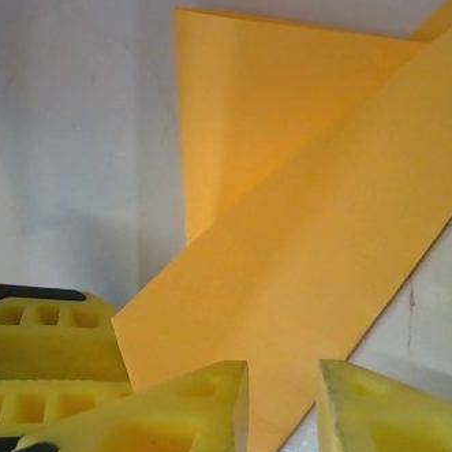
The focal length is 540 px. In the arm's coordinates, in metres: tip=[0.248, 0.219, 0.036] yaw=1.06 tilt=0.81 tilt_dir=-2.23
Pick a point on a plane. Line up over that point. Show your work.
Plane: pixel (333, 223)
Where the gripper would land: (368, 331)
Offset right in the image ≈ -0.007 m
Offset up in the image ≈ 0.023 m
Image right, in the arm's axes = (cos(yaw), sin(yaw)) = (cos(1.06), sin(1.06)) = (0.489, 0.872)
Image up, in the arm's axes = (-sin(yaw), cos(yaw)) = (-0.872, 0.489)
Move = offset right × image right + offset up × image up = -0.007 × (0.489, 0.872) + 0.023 × (-0.872, 0.489) = (-0.023, 0.005) m
Goal = tip + move = (0.248, 0.219) + (-0.023, 0.005) = (0.225, 0.224) m
Length of the move = √((-0.023)² + 0.005²) = 0.024 m
Lined up before moving (within 0.02 m)? 0.024 ≥ 0.02, so no
